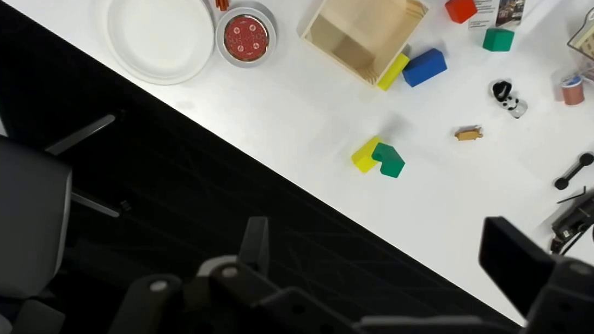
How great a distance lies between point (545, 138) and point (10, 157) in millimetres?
1093

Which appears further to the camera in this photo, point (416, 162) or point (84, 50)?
point (416, 162)

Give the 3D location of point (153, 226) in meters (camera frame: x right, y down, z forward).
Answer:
(-0.568, 0.237, 1.575)

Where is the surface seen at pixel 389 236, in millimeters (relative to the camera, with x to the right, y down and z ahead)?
(187, 142, 806)

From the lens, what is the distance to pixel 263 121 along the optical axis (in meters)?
0.656

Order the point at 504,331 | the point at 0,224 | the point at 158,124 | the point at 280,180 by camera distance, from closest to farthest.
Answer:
the point at 504,331 < the point at 0,224 < the point at 158,124 < the point at 280,180

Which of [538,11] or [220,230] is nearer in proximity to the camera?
[538,11]

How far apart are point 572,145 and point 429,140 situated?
0.286 metres

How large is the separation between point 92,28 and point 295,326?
59.8 cm

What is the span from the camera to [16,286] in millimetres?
1009

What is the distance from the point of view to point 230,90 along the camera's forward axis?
0.626m

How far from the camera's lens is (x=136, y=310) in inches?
3.80

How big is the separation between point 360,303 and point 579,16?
1.573 meters

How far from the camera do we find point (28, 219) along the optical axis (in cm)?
94.2

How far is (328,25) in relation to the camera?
23.32 inches

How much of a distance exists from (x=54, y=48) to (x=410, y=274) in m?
1.668

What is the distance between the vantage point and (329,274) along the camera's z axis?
1.799m

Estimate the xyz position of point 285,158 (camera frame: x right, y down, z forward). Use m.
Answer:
(-0.021, -0.015, 0.691)

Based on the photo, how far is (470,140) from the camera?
0.720 meters

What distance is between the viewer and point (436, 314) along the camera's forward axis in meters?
2.012

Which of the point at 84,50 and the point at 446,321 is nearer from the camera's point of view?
the point at 446,321

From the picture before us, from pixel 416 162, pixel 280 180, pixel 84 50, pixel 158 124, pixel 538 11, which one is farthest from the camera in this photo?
pixel 280 180

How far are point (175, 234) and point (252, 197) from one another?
0.352m
